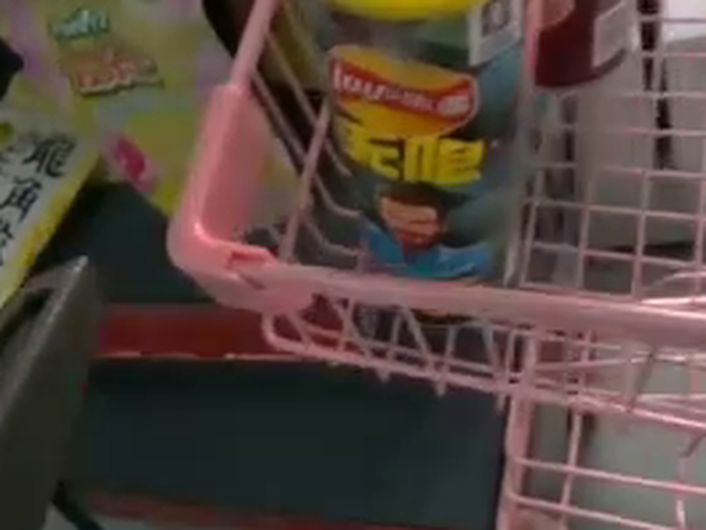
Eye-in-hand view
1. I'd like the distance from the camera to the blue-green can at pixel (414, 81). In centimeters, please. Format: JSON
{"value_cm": 24.1}
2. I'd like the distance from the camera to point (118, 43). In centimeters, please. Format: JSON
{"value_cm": 48.1}
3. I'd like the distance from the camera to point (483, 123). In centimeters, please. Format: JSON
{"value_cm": 26.1}
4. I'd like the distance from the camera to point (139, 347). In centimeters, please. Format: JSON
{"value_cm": 60.7}
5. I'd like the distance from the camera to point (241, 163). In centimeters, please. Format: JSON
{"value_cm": 33.0}
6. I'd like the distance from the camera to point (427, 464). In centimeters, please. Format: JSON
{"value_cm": 86.1}
